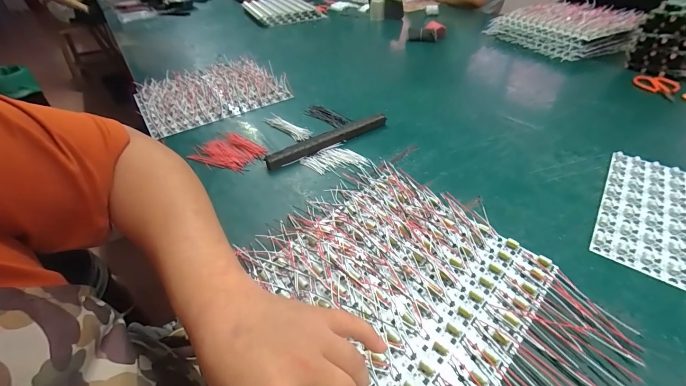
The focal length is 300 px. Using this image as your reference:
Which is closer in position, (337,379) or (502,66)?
(337,379)

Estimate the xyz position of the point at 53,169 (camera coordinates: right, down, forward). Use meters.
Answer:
(-0.218, -0.018, 0.225)

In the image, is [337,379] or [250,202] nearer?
[337,379]

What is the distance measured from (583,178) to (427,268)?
30.5cm

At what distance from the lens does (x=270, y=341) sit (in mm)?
195

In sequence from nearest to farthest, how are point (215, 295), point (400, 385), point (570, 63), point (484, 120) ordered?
point (215, 295)
point (400, 385)
point (484, 120)
point (570, 63)

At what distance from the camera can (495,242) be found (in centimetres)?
35.8

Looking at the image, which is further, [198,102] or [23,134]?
[198,102]

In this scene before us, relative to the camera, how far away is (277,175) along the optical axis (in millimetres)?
471

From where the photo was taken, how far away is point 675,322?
28.5 centimetres

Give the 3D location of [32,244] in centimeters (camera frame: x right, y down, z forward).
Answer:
(-25.4, 4.3, 24.5)

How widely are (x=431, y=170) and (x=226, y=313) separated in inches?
14.20

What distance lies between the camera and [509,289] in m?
0.311

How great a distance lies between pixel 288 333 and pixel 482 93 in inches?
26.01

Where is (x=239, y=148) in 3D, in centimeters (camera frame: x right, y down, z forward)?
(-18.0, -7.7, 52.0)

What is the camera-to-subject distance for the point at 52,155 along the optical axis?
0.741 feet

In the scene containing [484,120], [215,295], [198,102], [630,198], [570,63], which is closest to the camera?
[215,295]

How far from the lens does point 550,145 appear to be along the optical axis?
510 millimetres

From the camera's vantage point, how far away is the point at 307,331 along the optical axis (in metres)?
0.208

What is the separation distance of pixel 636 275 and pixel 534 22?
0.912 m

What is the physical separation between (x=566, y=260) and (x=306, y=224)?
0.306 m

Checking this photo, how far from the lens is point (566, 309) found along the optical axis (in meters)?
0.295

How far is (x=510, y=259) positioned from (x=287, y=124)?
0.432 meters
